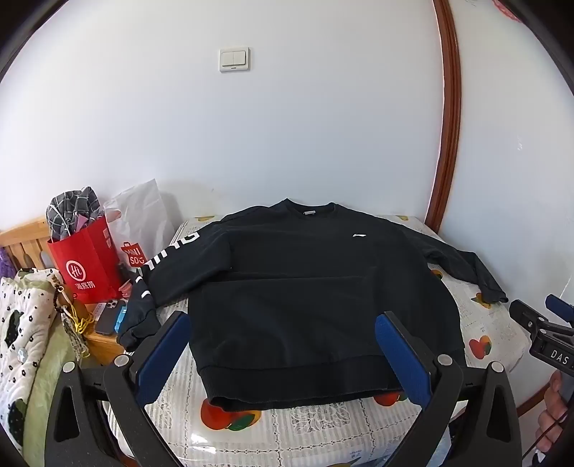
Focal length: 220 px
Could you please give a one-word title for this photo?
Sweatshirt
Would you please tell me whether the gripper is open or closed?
It is open.
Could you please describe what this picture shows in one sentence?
A black long-sleeved top is spread out on a table with a fruit-patterned covering against a white wall, with a red bag and a white plastic bag to the left and blue-tipped gripper fingers in the foreground.
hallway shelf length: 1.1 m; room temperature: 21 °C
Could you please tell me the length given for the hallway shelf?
The hallway shelf's length is given as 1.1 m.
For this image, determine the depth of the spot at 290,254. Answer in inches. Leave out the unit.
20.9
